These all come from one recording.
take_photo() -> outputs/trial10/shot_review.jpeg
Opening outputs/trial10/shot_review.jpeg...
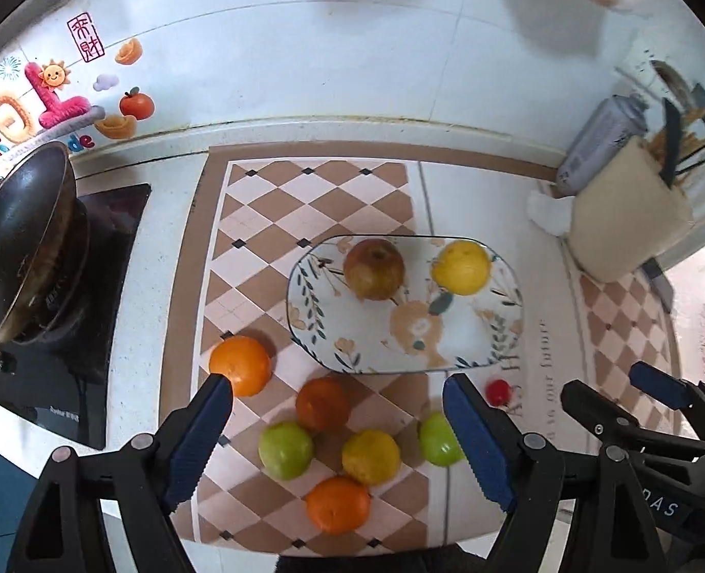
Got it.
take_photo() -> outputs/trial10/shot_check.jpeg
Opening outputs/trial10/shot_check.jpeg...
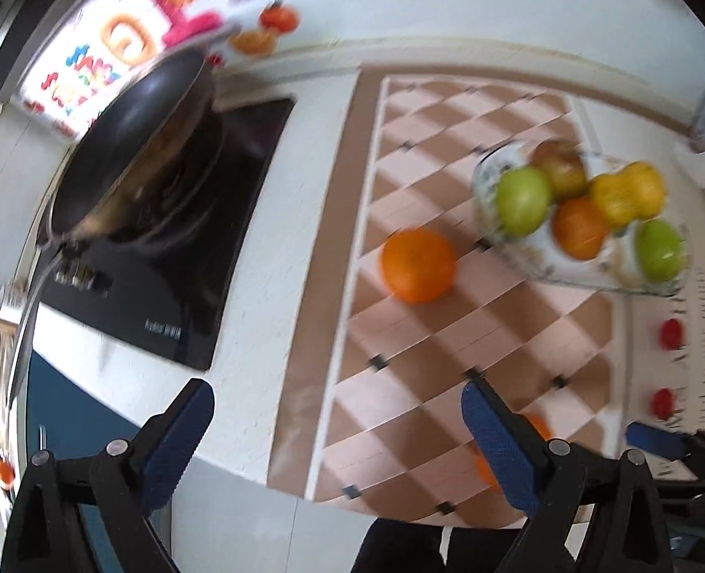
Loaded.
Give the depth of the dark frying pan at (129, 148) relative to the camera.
36.7cm

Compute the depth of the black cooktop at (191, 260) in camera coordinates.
34.8cm

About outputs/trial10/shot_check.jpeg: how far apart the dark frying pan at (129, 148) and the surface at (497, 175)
51.3cm

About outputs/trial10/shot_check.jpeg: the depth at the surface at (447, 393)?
24.7cm

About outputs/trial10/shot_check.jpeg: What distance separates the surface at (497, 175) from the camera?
28.1cm

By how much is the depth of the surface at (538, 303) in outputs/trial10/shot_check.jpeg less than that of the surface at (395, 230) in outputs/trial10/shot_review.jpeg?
15.3cm

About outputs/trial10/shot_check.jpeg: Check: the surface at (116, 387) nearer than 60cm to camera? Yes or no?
yes

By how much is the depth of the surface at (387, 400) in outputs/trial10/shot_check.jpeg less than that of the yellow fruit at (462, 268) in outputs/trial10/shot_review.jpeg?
6.6cm

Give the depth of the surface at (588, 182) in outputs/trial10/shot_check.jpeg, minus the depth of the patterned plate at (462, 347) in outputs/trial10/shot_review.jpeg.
-11.8cm

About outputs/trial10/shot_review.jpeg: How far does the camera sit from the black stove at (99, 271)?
34.9cm

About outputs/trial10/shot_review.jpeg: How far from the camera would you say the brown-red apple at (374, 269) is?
31.1cm

